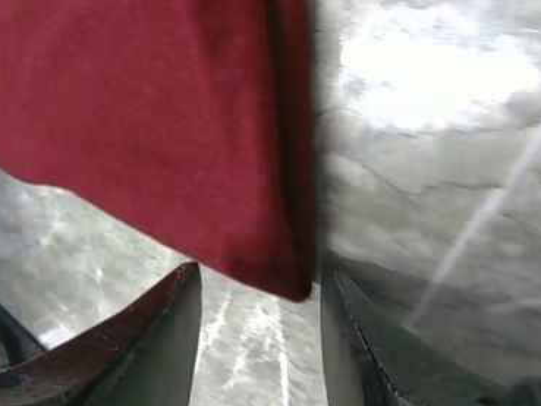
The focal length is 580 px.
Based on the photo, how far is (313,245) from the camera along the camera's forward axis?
14.7cm

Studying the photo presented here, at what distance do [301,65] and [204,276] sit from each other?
91 millimetres

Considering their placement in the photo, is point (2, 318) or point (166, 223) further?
point (2, 318)

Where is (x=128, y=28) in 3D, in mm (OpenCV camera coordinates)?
(-39, -48, 158)

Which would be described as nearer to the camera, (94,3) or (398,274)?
(398,274)

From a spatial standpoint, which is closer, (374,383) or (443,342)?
(374,383)

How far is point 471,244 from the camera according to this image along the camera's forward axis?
0.117m

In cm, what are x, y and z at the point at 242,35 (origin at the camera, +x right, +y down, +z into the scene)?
(-0.6, -3.8, 13.0)

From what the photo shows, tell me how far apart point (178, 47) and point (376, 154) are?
5.9cm

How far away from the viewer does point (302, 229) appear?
0.478 feet

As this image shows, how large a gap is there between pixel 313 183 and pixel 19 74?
0.428 feet

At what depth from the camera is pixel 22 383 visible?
75 millimetres

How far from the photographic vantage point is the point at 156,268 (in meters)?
0.216

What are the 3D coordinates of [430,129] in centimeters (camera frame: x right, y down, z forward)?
(3.2, -1.5, 11.4)

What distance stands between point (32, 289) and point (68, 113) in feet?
0.566

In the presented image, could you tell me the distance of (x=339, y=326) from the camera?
106 mm

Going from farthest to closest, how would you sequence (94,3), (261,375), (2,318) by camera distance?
1. (2,318)
2. (261,375)
3. (94,3)

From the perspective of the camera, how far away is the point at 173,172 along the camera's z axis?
16.8cm

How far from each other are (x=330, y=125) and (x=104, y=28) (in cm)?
7.7

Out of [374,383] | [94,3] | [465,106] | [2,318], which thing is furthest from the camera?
[2,318]

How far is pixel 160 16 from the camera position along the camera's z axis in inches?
5.81

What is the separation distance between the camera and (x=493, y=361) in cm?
12.4

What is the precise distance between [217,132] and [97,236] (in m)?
0.117
